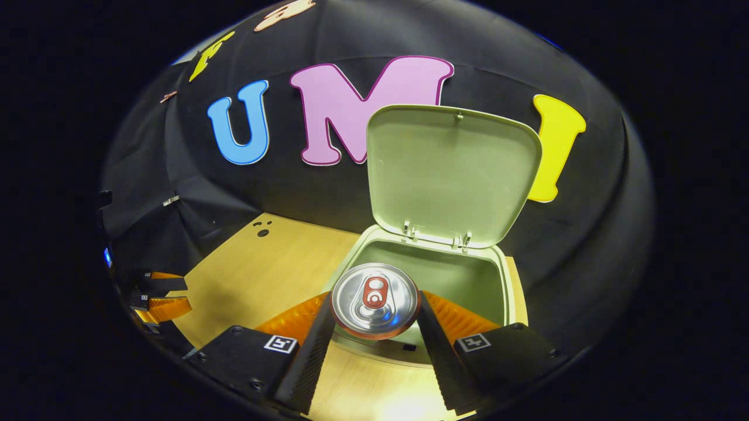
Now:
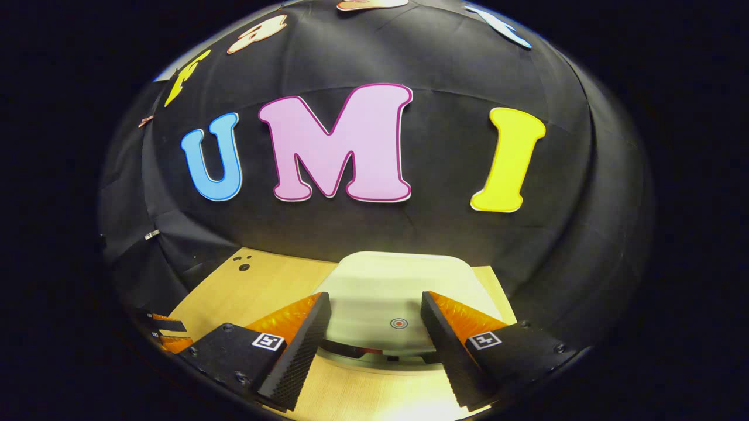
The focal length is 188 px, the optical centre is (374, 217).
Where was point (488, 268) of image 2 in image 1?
[510, 259]
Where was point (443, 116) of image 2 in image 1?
[485, 93]
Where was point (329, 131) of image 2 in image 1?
[364, 97]
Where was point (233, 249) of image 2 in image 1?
[254, 214]
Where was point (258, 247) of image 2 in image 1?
[280, 212]
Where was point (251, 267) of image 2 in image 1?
[270, 233]
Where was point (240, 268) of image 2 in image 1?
[259, 233]
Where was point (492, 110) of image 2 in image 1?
[536, 96]
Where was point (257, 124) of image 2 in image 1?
[288, 90]
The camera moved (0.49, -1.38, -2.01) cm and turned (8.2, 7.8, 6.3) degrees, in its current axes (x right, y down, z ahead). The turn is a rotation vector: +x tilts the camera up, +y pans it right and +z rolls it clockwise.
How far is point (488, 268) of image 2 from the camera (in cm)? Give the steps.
Match in image 1: (510, 259)
Lens distortion: too large to triangulate
Estimated depth ≈ 57.5 cm
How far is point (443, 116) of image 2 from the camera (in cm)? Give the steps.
Match in image 1: (485, 93)
Lens distortion: too large to triangulate
Estimated depth ≈ 30.2 cm
